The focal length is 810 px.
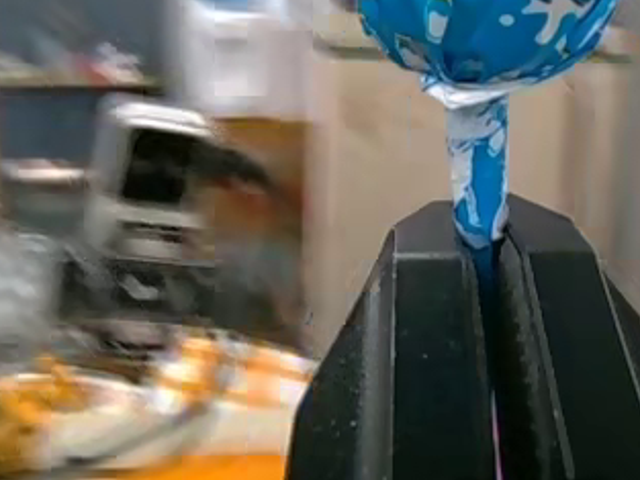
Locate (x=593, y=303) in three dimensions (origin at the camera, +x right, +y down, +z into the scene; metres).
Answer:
(0.025, 0.006, 0.071)

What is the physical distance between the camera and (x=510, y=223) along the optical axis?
0.282ft

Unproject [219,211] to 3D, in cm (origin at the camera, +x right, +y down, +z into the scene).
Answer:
(-5.0, -1.6, 42.1)

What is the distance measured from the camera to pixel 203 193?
1.365 feet

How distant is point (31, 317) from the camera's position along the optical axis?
1.423 ft

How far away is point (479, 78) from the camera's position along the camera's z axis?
0.282 ft

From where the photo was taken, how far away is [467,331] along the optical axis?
6.9 centimetres

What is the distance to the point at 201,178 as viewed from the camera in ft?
1.36

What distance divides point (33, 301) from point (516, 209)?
0.38 m

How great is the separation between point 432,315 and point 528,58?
3.2 cm

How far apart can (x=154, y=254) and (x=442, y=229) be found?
13.87 inches

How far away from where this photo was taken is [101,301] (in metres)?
0.44

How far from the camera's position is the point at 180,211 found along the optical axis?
0.42 meters

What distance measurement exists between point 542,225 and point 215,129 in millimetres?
342

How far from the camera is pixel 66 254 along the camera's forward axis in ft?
1.42

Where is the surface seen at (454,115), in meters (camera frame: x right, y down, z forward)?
(0.015, -0.014, 0.090)
